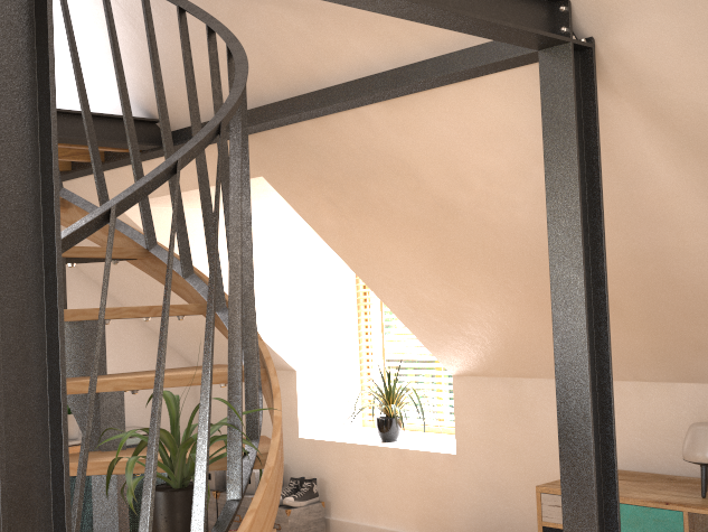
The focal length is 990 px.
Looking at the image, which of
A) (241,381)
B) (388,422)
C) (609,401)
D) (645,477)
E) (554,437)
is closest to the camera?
(241,381)

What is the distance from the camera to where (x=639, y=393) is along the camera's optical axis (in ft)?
16.2

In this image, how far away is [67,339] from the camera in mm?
3446

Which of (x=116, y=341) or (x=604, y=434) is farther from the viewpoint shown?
(x=116, y=341)

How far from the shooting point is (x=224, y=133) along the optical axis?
3.54 metres

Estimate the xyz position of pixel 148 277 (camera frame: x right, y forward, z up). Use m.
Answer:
(-1.39, 6.74, -0.08)

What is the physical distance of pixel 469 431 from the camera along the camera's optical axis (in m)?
5.76

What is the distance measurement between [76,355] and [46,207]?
5.02 ft

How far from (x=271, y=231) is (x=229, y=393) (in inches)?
161

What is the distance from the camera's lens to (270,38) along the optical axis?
4.05 m

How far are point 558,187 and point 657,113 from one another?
1.66 feet

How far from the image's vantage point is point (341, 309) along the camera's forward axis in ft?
23.7

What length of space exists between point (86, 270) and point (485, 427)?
10.5 feet

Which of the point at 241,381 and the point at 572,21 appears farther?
the point at 572,21

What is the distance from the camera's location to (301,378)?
694 cm

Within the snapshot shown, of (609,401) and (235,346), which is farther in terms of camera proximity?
(609,401)

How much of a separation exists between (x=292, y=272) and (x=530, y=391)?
2.16 m

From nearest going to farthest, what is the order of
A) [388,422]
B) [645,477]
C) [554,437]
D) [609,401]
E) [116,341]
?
[609,401]
[645,477]
[554,437]
[388,422]
[116,341]

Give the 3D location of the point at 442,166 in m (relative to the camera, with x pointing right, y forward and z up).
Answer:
(0.38, 4.22, 0.43)

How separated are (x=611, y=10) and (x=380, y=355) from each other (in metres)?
4.42

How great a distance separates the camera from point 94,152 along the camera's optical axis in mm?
4018

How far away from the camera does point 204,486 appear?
2.55m

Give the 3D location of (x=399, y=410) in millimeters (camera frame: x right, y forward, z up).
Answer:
(292, 6294, -917)
